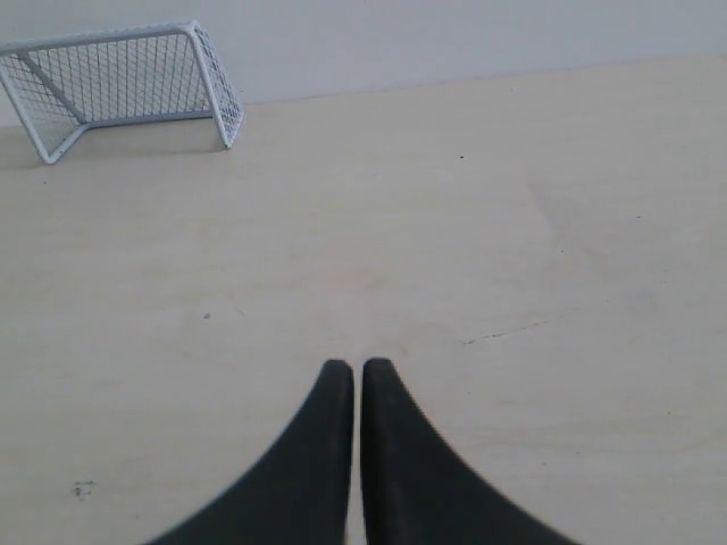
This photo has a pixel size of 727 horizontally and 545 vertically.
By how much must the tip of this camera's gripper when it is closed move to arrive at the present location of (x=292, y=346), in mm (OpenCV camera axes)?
(-44, 30, 238)

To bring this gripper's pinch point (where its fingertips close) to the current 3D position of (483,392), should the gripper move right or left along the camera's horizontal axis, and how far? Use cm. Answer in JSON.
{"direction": "right", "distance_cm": 6.8}

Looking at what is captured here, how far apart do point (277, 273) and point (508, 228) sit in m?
0.18

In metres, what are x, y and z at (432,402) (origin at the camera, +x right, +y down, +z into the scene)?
(0.039, 0.085, 0.312)

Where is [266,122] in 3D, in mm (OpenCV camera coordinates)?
(-109, -146, 638)

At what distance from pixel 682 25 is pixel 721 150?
8.76 inches

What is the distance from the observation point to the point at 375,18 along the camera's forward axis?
0.62 m

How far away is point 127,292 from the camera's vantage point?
0.42 metres

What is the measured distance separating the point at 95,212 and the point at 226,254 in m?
0.16

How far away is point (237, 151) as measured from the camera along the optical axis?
587 mm

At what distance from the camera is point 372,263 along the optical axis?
16.35 inches

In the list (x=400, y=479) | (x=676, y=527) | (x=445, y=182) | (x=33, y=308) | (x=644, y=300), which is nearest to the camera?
(x=400, y=479)

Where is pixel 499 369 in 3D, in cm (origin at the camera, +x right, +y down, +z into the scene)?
(8.0, 6.9, 32.5)

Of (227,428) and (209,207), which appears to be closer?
(227,428)

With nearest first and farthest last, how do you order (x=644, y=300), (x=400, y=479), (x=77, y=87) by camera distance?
(x=400, y=479) → (x=644, y=300) → (x=77, y=87)

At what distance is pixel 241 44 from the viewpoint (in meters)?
0.63

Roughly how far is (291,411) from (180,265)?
7.03 inches

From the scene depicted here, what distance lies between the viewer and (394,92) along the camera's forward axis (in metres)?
0.67

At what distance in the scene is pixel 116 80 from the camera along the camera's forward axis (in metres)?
0.63

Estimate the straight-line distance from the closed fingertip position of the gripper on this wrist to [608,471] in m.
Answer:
0.21

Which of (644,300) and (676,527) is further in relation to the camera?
(644,300)

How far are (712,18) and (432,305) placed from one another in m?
0.51

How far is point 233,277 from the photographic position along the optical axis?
0.42 meters

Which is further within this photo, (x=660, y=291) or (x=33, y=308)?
(x=33, y=308)

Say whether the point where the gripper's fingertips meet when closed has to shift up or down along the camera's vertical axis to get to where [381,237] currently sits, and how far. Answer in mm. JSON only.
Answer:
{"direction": "up", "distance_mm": 42}

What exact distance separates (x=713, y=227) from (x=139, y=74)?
57.4 centimetres

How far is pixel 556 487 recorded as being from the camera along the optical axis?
26.8 centimetres
